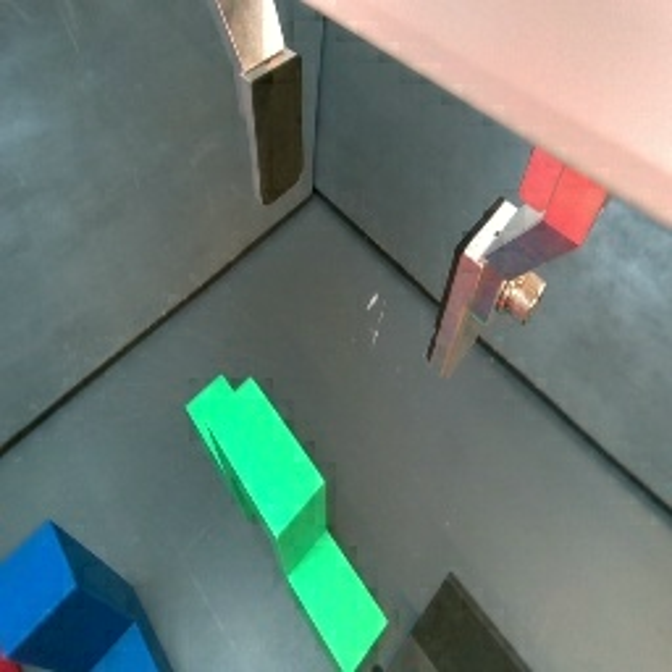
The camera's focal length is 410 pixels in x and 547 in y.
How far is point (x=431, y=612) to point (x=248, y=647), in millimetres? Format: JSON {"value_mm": 113}
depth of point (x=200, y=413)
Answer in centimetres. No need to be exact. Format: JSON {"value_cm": 27}
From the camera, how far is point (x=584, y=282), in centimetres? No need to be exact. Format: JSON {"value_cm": 28}
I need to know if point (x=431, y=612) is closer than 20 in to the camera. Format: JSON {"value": true}
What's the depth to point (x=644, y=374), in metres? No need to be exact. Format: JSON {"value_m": 0.28}
